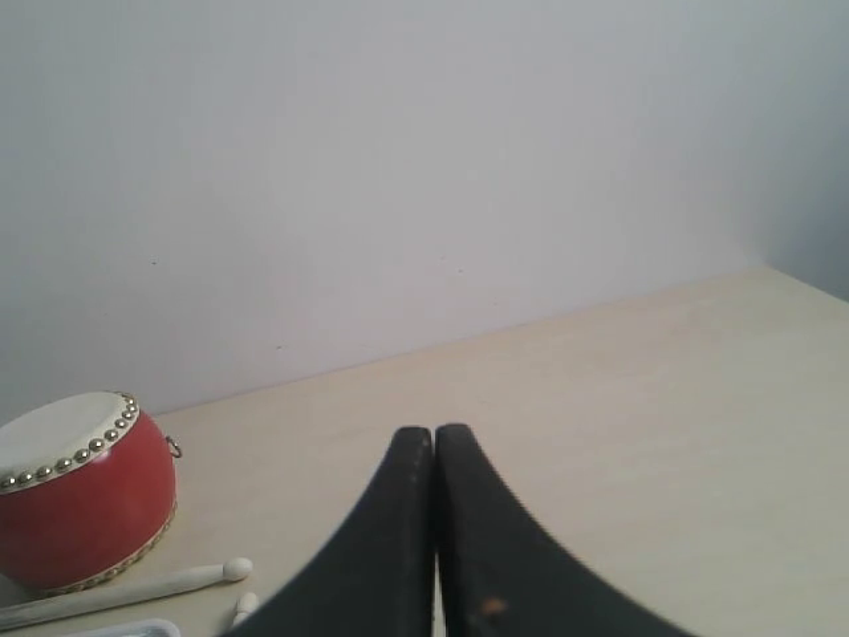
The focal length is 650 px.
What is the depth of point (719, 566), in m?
0.37
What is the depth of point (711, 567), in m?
0.37
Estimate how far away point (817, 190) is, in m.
0.69
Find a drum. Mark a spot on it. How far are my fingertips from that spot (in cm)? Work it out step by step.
Where the fingertips would meet: pixel (430, 477), depth ≈ 12.0 cm
Drum: pixel (84, 510), depth ≈ 44.7 cm
Ahead = object depth − fingertip depth = 44.7 − 12.0 = 32.7 cm
Right of the fingertips ≈ -23.0 cm
Down from the fingertips ≈ 11.3 cm
Distance = √(ahead² + right² + down²) = √(32.7² + (-23.0)² + 11.3²) = 41.5 cm
